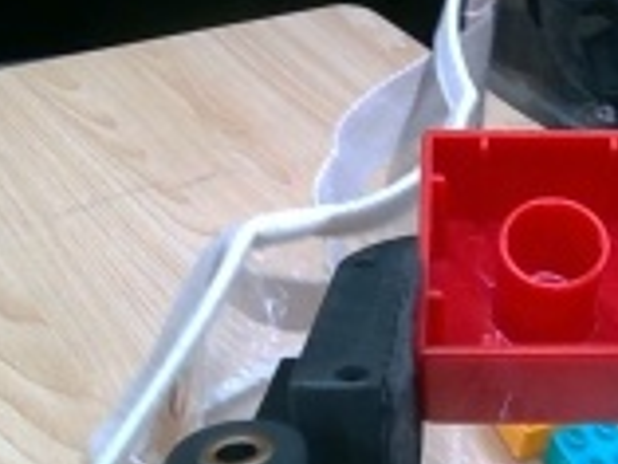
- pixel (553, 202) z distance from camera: 107 millimeters
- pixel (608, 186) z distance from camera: 121 millimeters
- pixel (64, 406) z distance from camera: 376 millimeters
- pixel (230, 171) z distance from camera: 512 millimeters
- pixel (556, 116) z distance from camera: 326 millimeters
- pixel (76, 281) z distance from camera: 434 millimeters
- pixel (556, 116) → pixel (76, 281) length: 241 millimeters
